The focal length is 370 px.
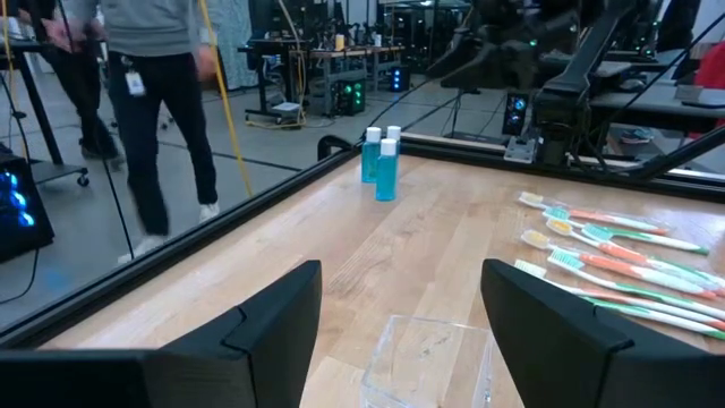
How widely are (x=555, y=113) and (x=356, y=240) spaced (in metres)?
0.44

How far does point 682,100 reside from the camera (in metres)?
1.06

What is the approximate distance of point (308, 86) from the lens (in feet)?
16.51

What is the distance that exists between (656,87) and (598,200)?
96.0 centimetres

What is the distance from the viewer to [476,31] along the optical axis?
1.720 feet

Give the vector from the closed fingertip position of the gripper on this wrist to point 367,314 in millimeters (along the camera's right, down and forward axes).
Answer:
(-8, 77, 221)

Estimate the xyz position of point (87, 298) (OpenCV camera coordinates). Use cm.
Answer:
(-24.5, 8.0, 32.1)

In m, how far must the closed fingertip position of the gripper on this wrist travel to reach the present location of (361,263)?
0.30

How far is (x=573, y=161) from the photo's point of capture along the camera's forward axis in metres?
0.67

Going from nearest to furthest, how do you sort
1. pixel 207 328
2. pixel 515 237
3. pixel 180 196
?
pixel 207 328 < pixel 515 237 < pixel 180 196

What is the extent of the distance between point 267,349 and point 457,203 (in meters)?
0.51

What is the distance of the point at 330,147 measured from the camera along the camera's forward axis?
0.76 metres

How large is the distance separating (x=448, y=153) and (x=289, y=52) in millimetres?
4568

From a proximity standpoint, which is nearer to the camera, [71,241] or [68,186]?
[71,241]

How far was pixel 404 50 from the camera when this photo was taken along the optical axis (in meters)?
5.31

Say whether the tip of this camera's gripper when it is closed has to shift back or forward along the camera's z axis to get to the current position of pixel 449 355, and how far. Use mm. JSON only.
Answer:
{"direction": "forward", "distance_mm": 181}

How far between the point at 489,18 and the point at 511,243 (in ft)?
0.99

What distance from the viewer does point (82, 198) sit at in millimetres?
2590

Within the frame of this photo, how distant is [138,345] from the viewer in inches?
11.54

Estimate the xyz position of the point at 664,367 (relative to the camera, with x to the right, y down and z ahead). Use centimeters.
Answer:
(4.0, 2.1, 4.8)

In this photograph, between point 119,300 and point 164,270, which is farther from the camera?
point 164,270

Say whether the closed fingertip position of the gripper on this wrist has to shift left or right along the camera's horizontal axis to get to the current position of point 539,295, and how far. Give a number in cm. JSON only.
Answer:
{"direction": "right", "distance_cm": 2.8}

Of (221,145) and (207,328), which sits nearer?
(207,328)

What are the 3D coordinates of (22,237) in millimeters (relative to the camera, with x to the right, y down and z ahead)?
(-1831, 158, 1936)

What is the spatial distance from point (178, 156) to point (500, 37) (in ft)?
11.73

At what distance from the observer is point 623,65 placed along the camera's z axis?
4.159 feet

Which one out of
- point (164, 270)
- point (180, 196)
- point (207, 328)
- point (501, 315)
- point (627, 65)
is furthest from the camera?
point (180, 196)
